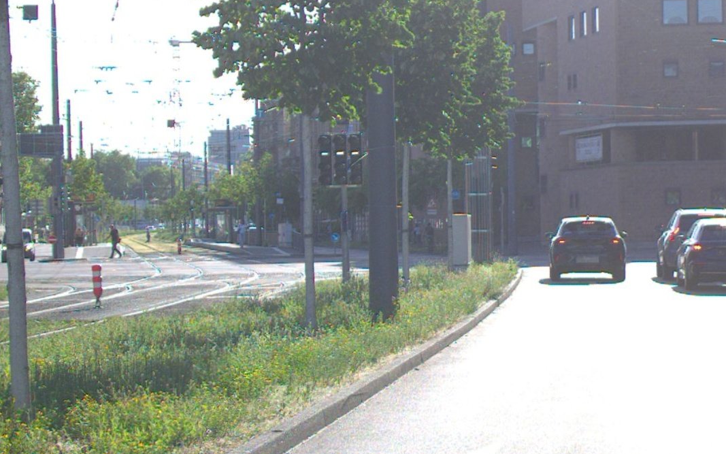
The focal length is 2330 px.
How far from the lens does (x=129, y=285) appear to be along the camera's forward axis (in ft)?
146

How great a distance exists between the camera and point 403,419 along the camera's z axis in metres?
17.5

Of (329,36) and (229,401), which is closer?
(229,401)

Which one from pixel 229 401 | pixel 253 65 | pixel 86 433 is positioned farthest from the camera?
pixel 253 65

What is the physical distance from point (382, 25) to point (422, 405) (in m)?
7.25

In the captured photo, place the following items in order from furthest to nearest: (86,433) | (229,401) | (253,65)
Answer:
(253,65), (229,401), (86,433)

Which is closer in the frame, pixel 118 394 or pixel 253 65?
pixel 118 394

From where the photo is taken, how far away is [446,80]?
36.4 m

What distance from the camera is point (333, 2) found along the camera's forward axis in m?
25.1

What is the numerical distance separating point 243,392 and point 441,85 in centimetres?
1915

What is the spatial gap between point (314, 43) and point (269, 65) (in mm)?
773

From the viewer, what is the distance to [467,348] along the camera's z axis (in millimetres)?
26091

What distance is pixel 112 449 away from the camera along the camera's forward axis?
13634 millimetres

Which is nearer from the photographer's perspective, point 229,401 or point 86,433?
point 86,433

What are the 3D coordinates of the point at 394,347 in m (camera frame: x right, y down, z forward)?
(0.31, 1.18, 22.92)

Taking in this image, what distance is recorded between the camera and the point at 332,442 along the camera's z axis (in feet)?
51.5

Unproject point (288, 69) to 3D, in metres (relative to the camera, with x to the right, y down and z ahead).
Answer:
(-0.80, -1.68, 25.07)

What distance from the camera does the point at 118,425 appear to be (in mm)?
14767

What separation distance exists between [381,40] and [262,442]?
443 inches

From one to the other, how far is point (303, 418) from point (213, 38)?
386 inches

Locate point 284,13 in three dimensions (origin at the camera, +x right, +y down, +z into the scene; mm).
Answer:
(-844, -2290, 25224)

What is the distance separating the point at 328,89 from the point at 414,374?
213 inches

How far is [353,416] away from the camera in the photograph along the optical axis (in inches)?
662
